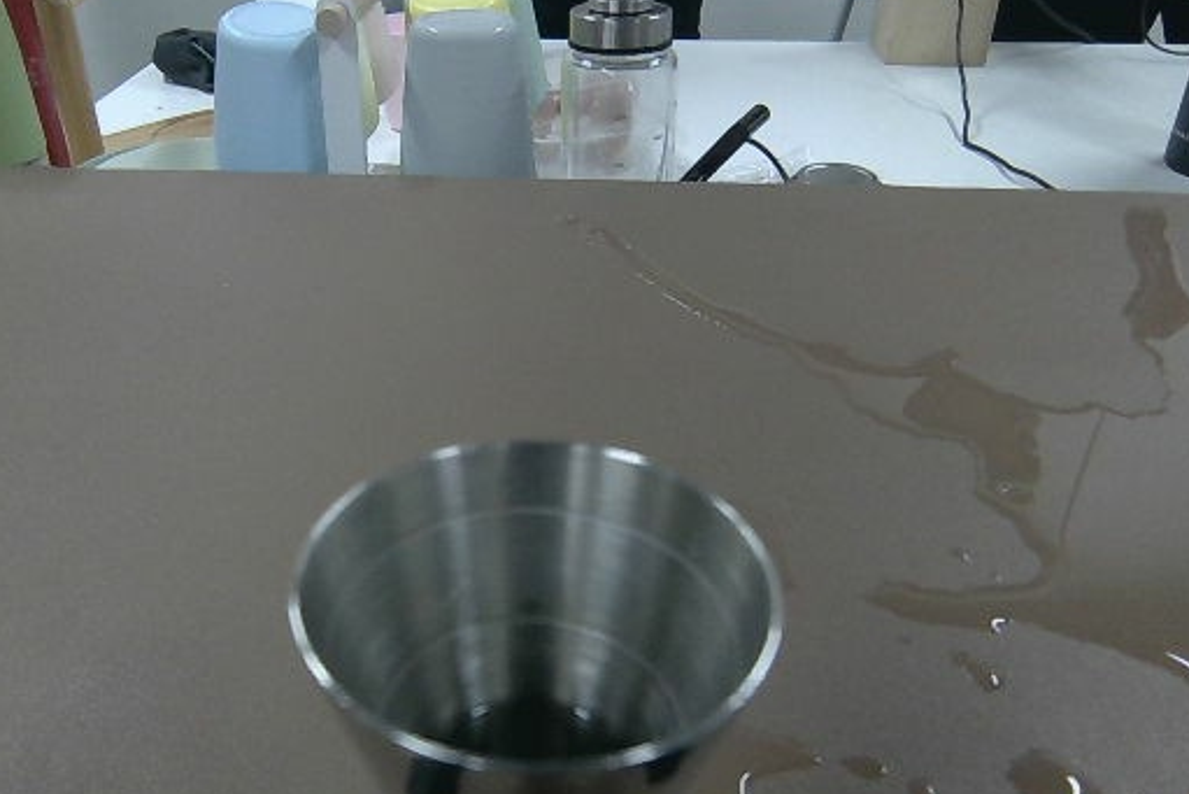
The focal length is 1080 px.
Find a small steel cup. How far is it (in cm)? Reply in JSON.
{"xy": [531, 620], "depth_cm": 13.0}
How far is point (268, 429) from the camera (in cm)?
33.9
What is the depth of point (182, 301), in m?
0.41
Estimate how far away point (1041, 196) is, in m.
0.48
